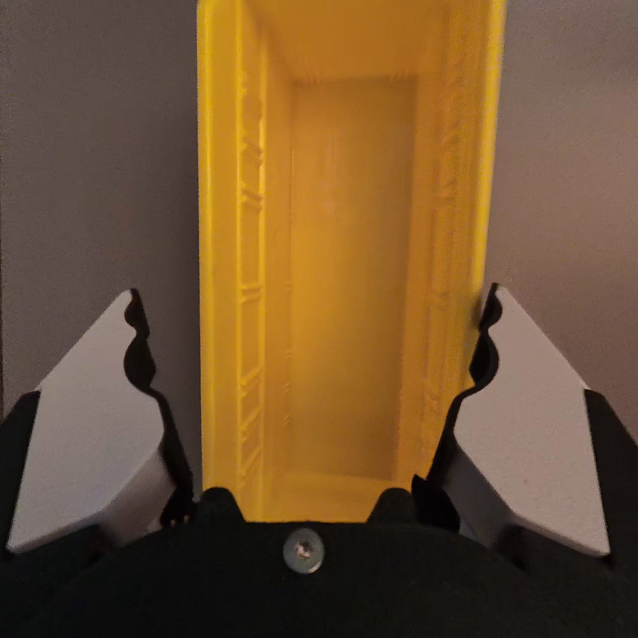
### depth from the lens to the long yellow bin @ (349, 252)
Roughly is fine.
0.22 m.

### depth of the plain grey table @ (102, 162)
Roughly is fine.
0.24 m.

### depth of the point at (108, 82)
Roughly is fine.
0.23 m.

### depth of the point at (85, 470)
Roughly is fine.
0.07 m.

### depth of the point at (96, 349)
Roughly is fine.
0.09 m.

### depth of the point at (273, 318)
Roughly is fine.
0.20 m.

